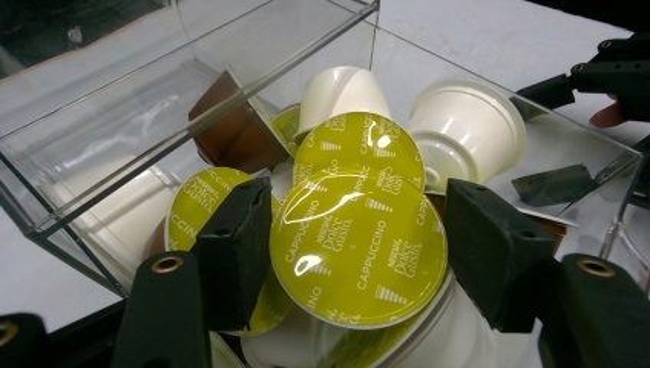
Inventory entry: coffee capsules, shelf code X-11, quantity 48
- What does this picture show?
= It shows a dark gripper reaching into a clear box of cappuccino coffee capsules.
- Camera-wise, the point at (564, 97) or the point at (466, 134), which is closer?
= point at (466, 134)
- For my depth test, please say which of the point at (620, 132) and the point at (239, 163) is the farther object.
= point at (620, 132)
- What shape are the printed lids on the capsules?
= Round
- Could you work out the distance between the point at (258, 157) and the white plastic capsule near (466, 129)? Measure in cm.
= 9.2
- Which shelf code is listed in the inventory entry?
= Shelf code X-11
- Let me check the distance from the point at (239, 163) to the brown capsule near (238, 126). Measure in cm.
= 1.7
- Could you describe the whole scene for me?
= A clear plastic box holds a pile of coffee capsules, some white and some brown, with several showing shiny yellow-green lids printed with the word cappuccino. Dark gripper fingers reach in from the bottom of the view on either side of one capsule. The box rests on a pale surface, and another dark mechanical device is visible at the right.
